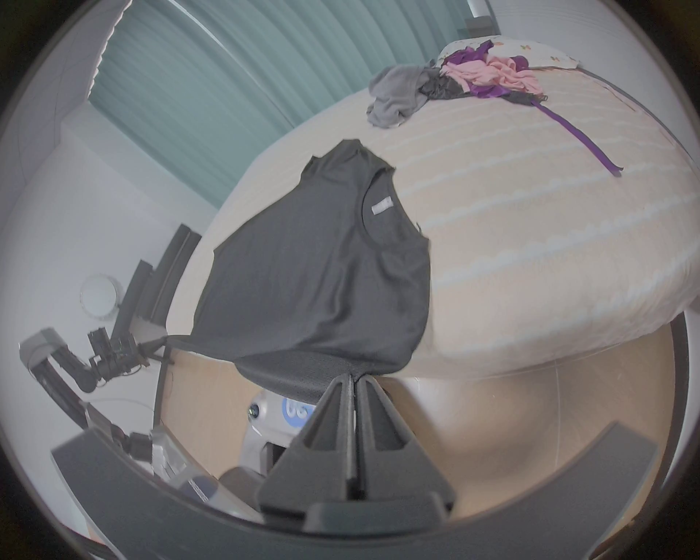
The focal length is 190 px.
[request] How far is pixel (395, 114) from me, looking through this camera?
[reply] About 34.4 cm
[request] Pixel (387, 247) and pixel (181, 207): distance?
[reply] About 292.9 cm
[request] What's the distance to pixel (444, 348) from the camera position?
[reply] About 15.7 cm
